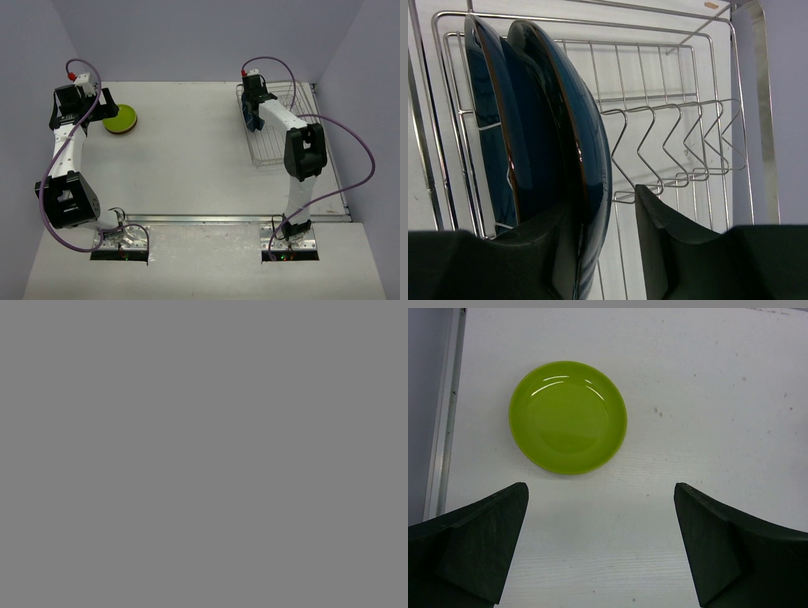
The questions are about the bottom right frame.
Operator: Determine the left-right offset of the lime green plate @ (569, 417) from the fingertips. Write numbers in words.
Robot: left by five centimetres
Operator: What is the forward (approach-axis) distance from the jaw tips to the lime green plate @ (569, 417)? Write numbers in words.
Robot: nineteen centimetres
